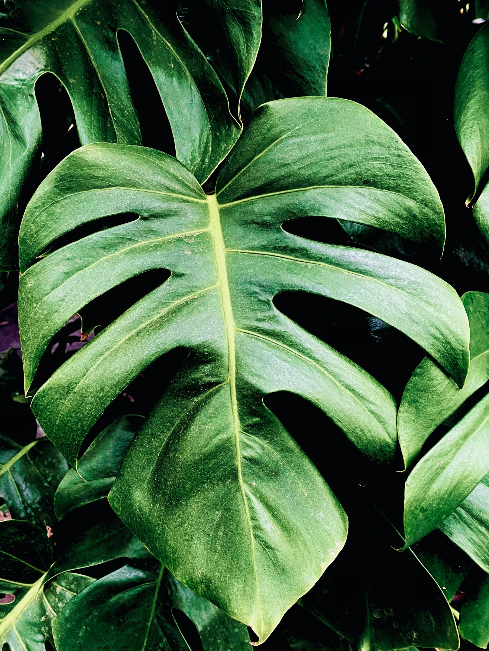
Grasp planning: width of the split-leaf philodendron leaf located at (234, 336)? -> 37.4 cm
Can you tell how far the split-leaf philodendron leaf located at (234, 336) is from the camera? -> 48.7 cm
